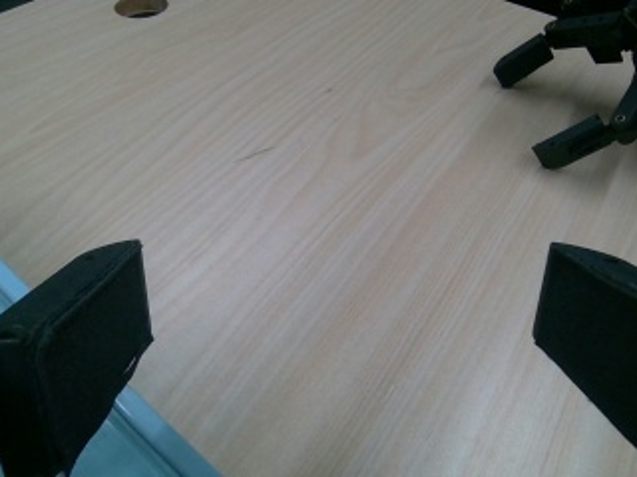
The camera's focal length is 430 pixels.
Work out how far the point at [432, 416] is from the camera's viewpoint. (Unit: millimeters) 193
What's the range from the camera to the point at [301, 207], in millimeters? 262
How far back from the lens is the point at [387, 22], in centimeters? 41.0
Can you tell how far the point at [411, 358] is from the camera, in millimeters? 208
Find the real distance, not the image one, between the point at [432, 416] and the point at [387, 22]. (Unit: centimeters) 35.7
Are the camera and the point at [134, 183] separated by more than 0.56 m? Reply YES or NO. NO
